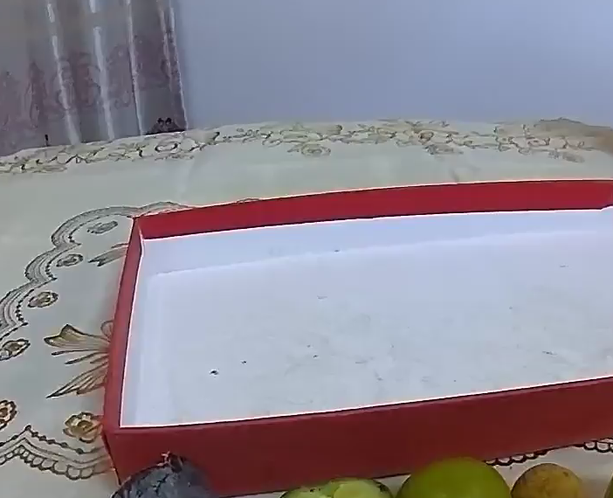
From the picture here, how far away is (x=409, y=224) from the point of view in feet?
1.240

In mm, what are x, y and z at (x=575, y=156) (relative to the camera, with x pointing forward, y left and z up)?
(577, -250, 94)

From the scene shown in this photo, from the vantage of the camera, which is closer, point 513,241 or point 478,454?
point 478,454

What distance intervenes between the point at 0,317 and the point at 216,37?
3.660ft

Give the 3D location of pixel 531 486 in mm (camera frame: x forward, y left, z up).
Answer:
(179, -69, -69)

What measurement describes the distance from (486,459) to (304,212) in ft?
0.619

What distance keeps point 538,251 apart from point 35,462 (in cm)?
29.5

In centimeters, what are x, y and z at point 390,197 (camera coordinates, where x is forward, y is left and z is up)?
(37.5, -4.8, 3.0)

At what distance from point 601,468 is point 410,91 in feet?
3.674

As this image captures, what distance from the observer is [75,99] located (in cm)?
119.7

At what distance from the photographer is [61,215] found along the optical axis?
0.467m

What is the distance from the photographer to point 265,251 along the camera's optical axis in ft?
1.201

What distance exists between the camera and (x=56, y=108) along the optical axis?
1.145 meters

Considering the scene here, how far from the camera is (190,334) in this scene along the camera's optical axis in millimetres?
300

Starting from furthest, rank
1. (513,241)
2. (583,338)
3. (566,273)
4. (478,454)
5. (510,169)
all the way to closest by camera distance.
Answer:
(510,169)
(513,241)
(566,273)
(583,338)
(478,454)

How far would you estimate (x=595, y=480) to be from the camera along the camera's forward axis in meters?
0.207

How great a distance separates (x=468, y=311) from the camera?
1.020 ft

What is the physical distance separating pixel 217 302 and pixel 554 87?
1.043m

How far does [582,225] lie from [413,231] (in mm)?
116

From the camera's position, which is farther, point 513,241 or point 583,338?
point 513,241

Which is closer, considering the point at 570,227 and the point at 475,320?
the point at 475,320

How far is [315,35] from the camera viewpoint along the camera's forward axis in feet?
4.164

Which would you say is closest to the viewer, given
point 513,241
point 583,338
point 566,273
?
point 583,338
